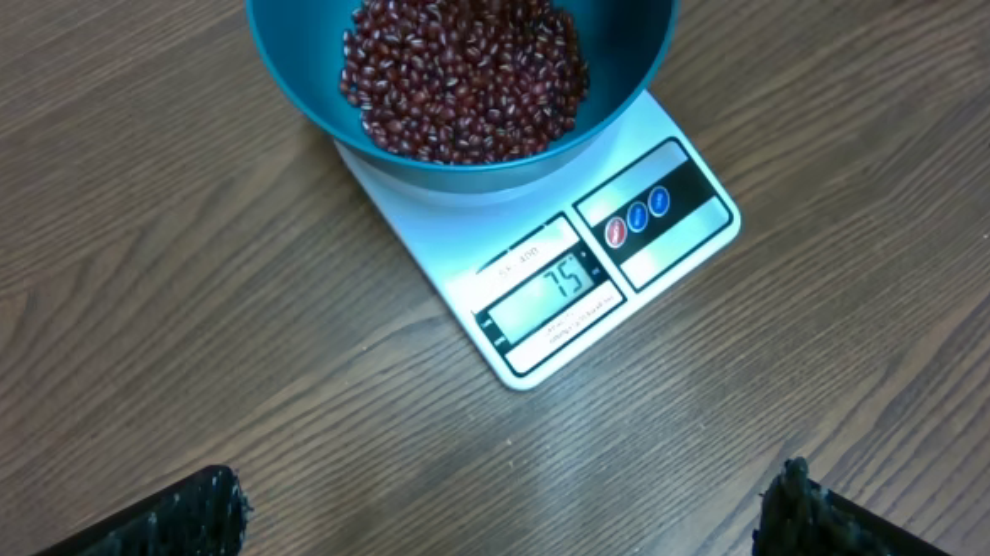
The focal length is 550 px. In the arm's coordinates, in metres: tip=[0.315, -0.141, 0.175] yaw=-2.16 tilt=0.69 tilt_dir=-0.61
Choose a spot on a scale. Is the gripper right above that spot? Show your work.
Scale: at (548, 255)
Going straight down, the gripper lands at: (503, 457)
Gap right in the picture ≈ 0.020 m
Gap up in the picture ≈ 0.099 m
Picture right, in the arm's axes = (cos(yaw), sin(yaw)) = (cos(-2.16), sin(-2.16)) = (-0.556, -0.831)
Picture up, in the arm's axes = (-sin(yaw), cos(yaw)) = (0.831, -0.556)
Move = gap right * picture right + gap up * picture up = 0.020 * (-0.556, -0.831) + 0.099 * (0.831, -0.556) = (0.071, -0.072) m
Goal = tip + move = (0.315, -0.141) + (0.071, -0.072) = (0.386, -0.213) m
Distance to move = sqrt(0.071^2 + (-0.072)^2) = 0.101 m
Lined up (within 0.02 m)? 0.101 >= 0.02, so no
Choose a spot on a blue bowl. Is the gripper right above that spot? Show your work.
Blue bowl: at (297, 26)
Going straight down, the gripper lands at: (503, 457)
Gap right in the picture ≈ -0.092 m
Gap up in the picture ≈ 0.180 m
Picture right, in the arm's axes = (cos(yaw), sin(yaw)) = (cos(-2.16), sin(-2.16)) = (-0.556, -0.831)
Picture up, in the arm's axes = (-sin(yaw), cos(yaw)) = (0.831, -0.556)
Move = gap right * picture right + gap up * picture up = -0.092 * (-0.556, -0.831) + 0.180 * (0.831, -0.556) = (0.201, -0.024) m
Goal = tip + move = (0.315, -0.141) + (0.201, -0.024) = (0.516, -0.165) m
Distance to move = sqrt(0.201^2 + (-0.024)^2) = 0.202 m
Lined up (within 0.02 m)? 0.202 >= 0.02, so no
